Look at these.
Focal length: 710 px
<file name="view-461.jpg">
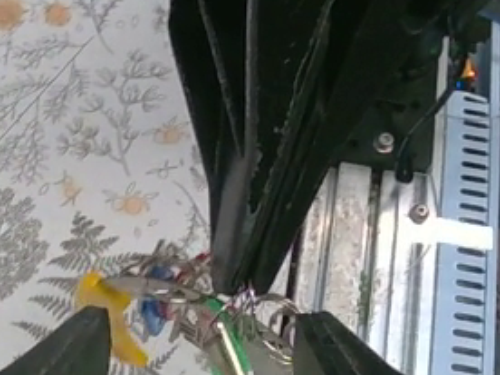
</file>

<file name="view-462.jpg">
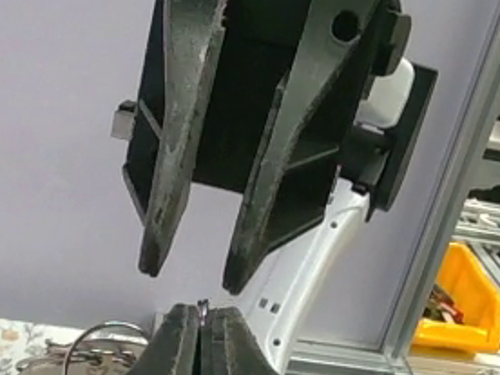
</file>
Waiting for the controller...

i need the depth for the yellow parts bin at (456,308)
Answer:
~100.0 cm
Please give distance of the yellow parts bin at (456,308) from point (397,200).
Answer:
~27.2 cm
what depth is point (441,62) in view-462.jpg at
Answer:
~76.0 cm
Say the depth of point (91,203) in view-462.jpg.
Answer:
~78.8 cm
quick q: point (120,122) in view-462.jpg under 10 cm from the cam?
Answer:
No
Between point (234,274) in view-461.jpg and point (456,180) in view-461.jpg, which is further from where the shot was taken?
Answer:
Point (456,180) in view-461.jpg
